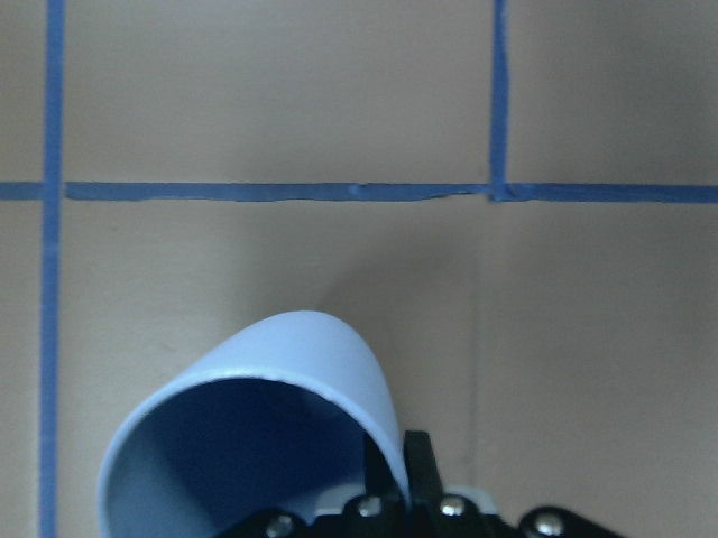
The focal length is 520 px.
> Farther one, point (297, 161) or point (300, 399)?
point (297, 161)
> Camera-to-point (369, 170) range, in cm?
roughly 28.6 cm
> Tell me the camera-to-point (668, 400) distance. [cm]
roughly 28.8 cm
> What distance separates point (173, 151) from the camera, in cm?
roughly 28.5 cm
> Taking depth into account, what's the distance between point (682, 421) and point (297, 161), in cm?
roughly 25.8 cm
